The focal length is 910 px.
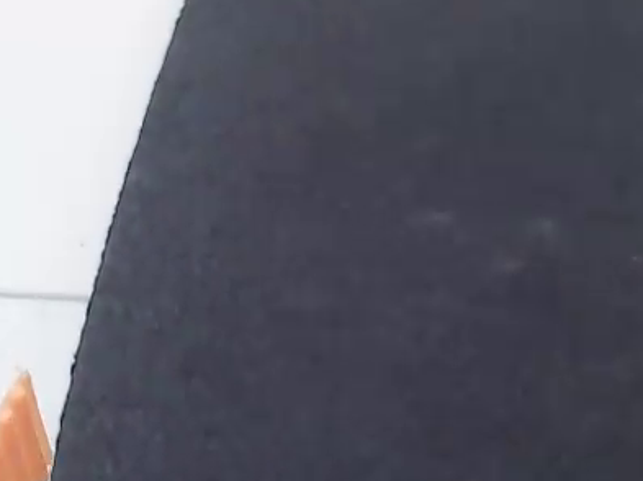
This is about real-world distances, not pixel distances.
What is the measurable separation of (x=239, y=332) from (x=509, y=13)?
29.5 centimetres

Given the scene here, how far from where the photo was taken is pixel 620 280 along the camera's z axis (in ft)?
1.48

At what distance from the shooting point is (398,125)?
52.8cm

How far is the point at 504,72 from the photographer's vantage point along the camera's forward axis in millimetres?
551

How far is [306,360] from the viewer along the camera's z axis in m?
0.44

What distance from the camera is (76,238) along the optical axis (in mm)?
509

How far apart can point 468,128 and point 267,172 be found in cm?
12.0

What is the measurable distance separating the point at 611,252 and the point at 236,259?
19.9 centimetres

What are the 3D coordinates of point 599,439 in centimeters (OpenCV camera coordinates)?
(12.9, 9.4, 40.0)

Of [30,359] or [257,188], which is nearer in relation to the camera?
[30,359]

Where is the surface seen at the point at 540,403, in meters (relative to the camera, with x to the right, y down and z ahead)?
(0.103, 0.077, 0.414)

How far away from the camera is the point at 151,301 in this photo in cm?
46.5

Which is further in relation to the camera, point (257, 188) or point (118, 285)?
point (257, 188)

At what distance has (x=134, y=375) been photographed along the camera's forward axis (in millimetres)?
439

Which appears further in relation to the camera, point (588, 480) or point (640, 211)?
point (640, 211)

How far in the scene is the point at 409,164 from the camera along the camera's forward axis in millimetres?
509

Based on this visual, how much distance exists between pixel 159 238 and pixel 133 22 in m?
0.21

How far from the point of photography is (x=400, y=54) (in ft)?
1.86

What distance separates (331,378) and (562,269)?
0.13 metres

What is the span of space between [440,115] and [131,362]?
232 millimetres

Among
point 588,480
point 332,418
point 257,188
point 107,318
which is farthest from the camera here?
point 257,188

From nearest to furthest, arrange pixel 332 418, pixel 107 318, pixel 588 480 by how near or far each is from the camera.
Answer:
1. pixel 588 480
2. pixel 332 418
3. pixel 107 318

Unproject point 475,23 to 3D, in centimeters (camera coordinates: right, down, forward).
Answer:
(10.1, -14.5, 58.2)
